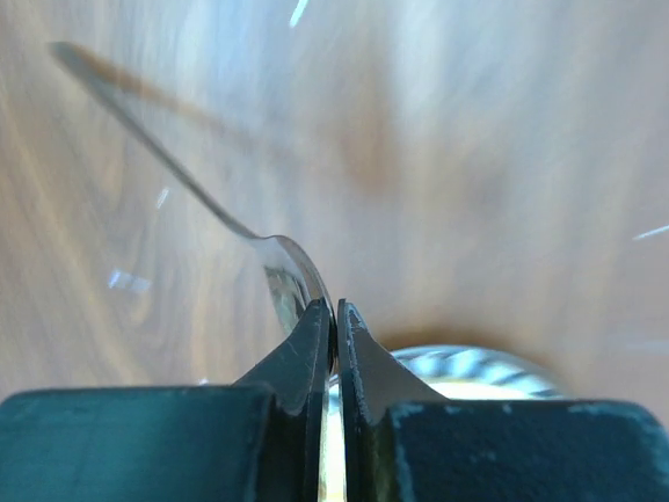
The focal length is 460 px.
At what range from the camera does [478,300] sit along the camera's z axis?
10.54 inches

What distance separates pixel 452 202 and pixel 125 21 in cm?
18.6

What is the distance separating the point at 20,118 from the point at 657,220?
1.135ft

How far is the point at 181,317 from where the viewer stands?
284 millimetres

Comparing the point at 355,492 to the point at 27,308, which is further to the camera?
the point at 27,308

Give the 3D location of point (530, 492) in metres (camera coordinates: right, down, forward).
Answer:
(0.013, 0.016, 0.029)

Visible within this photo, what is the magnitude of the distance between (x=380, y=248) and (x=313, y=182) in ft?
0.17

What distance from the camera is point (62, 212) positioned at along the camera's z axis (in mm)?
261

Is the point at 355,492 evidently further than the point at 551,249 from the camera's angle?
No

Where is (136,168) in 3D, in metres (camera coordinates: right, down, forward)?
(-0.108, -0.045, 0.248)

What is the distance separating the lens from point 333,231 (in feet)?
0.84

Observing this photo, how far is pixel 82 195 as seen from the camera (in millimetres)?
256

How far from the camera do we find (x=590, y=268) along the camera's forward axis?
0.840 feet

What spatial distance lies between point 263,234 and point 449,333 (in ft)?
0.41

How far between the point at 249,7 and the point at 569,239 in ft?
0.67

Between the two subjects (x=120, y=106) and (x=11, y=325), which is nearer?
(x=120, y=106)

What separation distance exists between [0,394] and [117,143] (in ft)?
0.70

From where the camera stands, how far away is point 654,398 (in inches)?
11.38

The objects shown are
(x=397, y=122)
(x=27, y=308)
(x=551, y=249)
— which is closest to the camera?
(x=397, y=122)

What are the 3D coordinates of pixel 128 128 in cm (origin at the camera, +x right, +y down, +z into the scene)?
(-10.8, -6.5, 24.0)

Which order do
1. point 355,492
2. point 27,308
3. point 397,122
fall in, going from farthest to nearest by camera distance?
point 27,308
point 397,122
point 355,492

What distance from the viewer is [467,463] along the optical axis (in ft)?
0.10

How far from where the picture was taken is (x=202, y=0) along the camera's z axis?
214mm
